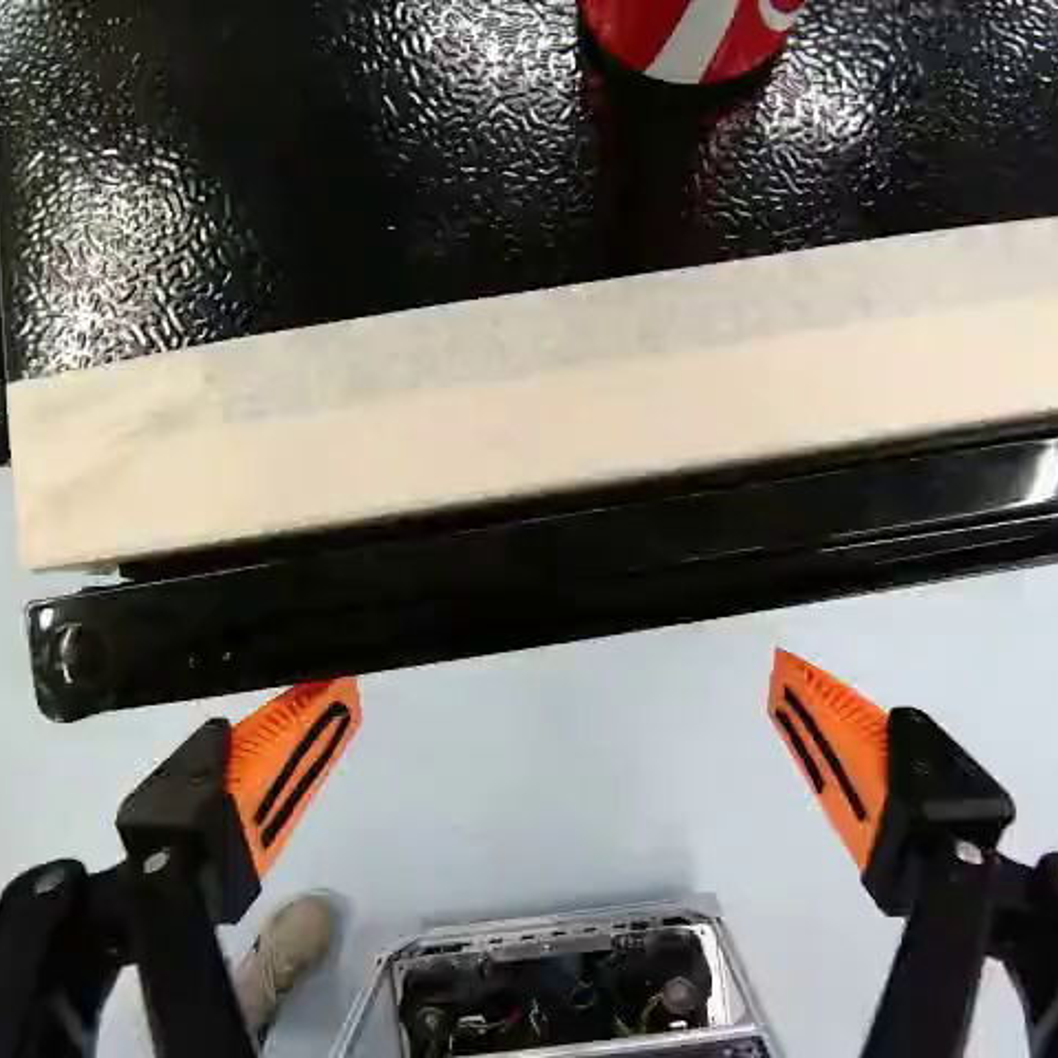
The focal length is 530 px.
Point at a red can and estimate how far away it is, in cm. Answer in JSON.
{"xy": [684, 42], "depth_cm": 11.9}
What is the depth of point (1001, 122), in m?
0.13
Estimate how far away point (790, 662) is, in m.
0.17
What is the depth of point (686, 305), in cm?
13.1
